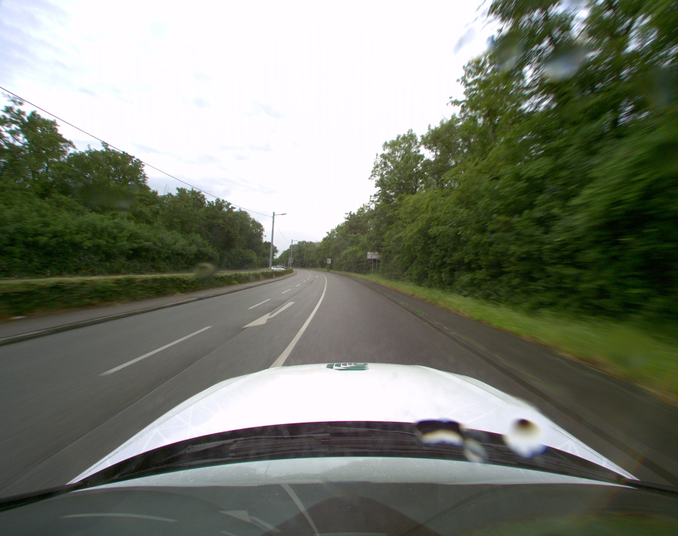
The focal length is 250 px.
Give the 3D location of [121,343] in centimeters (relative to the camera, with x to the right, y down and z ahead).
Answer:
(-461, 157, 525)

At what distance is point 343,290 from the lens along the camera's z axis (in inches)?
688

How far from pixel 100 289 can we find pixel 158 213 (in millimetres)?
41294

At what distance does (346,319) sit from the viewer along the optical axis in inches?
300

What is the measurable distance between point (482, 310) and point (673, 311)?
3.16 m

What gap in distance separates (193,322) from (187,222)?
4899 centimetres

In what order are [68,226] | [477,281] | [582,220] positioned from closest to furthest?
[582,220]
[477,281]
[68,226]

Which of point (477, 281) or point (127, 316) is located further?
point (477, 281)

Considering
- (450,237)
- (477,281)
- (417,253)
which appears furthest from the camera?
(417,253)

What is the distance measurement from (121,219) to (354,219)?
38291 millimetres

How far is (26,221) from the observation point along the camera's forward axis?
2056cm

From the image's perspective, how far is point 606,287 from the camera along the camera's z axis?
5.30 m

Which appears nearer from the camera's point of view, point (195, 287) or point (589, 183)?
point (589, 183)

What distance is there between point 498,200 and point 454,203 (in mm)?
3317

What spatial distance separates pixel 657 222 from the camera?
453 centimetres

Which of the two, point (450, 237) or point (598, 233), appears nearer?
point (598, 233)

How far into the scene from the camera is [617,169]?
441 cm

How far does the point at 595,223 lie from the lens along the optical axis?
16.7 feet

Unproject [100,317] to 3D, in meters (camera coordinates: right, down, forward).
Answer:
(-6.92, 1.42, 7.20)

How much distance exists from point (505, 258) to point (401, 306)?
3958mm

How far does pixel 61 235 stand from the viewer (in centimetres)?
2223

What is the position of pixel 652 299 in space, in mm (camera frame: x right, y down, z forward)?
(5716, 598, 4691)

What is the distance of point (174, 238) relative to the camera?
130 ft
